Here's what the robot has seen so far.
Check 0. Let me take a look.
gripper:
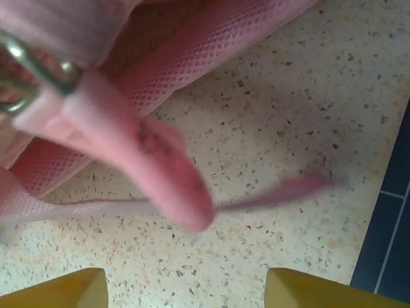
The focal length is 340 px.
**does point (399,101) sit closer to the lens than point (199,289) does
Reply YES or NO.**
YES.

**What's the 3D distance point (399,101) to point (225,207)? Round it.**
9 centimeters.

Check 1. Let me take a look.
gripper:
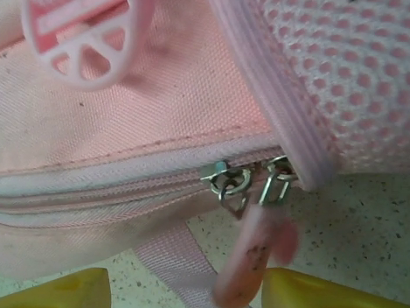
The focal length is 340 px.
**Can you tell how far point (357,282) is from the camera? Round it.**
20 centimeters.

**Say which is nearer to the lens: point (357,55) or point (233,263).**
Point (357,55).

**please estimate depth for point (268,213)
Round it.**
9 centimeters.

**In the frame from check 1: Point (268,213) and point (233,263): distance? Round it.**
2 centimeters.

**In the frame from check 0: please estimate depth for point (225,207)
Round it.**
18 centimeters.

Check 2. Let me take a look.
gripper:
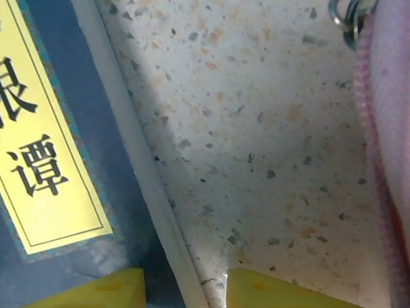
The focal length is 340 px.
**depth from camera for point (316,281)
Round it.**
9 centimeters.

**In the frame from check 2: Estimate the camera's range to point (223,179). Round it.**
9 centimeters.

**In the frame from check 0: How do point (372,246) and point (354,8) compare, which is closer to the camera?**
Point (372,246).

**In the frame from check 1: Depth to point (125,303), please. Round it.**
25 centimeters.

